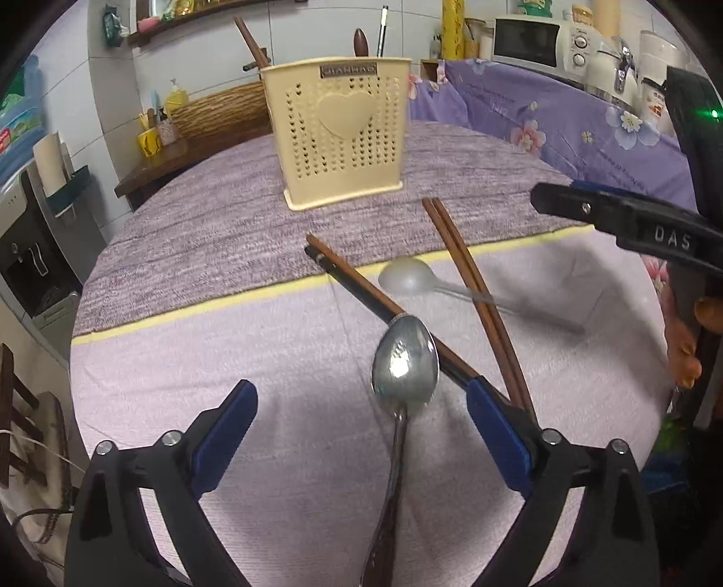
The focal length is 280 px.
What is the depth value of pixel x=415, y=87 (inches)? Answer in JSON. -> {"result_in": 25.5}
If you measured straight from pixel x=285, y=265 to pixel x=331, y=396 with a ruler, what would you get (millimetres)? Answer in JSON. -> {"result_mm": 118}
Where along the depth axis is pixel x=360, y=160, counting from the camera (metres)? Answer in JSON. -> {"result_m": 0.257}
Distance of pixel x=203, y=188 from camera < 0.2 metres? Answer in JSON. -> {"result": false}
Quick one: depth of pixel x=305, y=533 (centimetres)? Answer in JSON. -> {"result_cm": 9.6}
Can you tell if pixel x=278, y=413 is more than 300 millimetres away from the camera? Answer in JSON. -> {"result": false}
